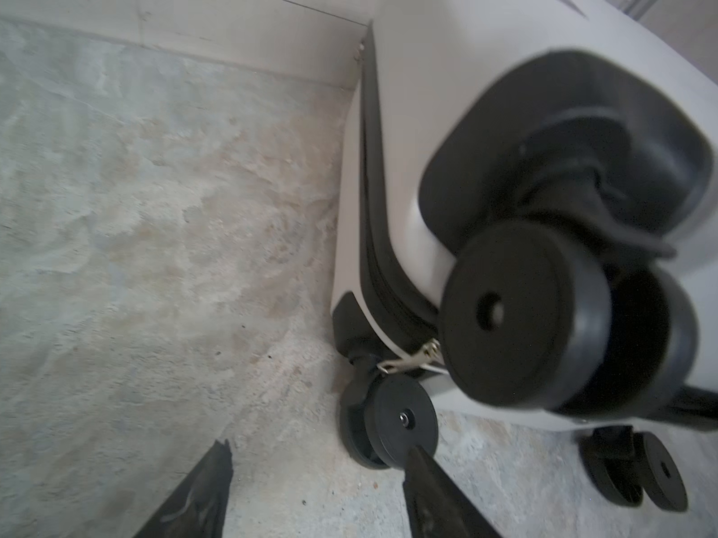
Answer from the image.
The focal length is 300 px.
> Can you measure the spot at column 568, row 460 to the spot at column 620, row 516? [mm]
Taking depth into account, the spot at column 568, row 460 and the spot at column 620, row 516 are 61 mm apart.
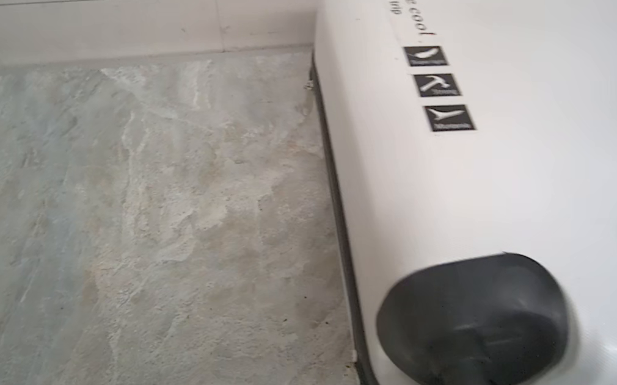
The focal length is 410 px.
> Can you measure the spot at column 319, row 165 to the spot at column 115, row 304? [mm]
Taking depth into account, the spot at column 319, row 165 and the spot at column 115, row 304 are 247 mm apart.
